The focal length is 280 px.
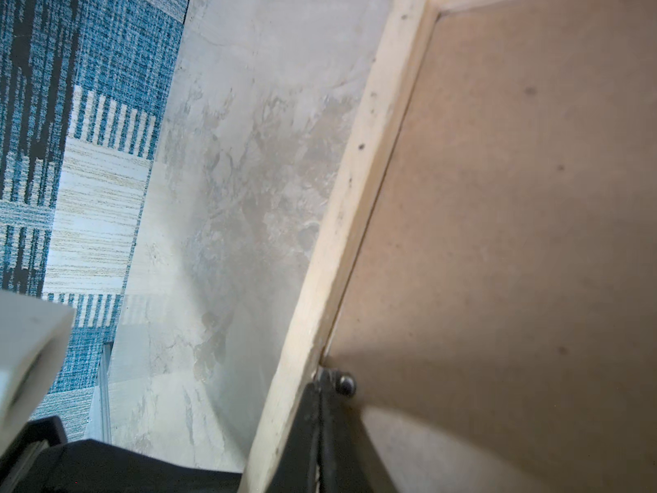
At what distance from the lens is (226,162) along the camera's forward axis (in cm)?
21.5

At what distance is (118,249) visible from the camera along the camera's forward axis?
1.634 feet

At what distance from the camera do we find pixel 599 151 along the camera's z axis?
0.064 m

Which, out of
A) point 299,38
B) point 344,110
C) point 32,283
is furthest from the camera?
point 32,283

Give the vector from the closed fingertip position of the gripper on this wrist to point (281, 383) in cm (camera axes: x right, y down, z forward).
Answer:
(-1.5, 0.2, 1.7)

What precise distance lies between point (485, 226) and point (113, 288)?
0.641 meters

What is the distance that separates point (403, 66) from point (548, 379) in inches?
3.76

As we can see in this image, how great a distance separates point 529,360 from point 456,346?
0.016 m

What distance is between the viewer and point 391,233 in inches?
3.77

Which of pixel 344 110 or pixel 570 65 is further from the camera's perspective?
pixel 344 110

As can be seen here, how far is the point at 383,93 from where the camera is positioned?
10.1 centimetres

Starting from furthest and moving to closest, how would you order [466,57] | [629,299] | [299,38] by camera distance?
[299,38] > [466,57] > [629,299]

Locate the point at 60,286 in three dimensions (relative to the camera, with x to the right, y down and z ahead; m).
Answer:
(-0.467, 0.065, 0.466)

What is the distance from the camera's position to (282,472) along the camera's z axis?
0.198ft

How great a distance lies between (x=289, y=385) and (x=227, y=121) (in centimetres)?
19.7

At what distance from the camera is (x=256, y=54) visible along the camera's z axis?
0.653ft

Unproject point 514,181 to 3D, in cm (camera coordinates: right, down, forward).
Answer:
(4.9, -1.6, 7.4)

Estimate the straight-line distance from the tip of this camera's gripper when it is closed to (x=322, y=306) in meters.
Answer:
0.030

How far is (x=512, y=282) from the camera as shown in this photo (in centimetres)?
7.1

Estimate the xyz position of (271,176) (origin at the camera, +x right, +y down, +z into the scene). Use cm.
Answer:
(-3.5, -4.0, 16.6)

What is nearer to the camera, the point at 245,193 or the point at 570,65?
the point at 570,65

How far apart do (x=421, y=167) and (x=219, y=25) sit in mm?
281

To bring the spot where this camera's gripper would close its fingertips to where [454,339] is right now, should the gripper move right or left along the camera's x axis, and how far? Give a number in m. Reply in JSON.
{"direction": "right", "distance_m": 0.039}

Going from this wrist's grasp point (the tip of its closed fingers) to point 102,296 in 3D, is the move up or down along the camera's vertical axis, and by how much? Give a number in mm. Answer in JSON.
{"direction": "down", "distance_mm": 40}

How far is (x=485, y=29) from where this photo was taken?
8.3cm

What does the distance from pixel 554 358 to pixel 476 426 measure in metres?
0.025
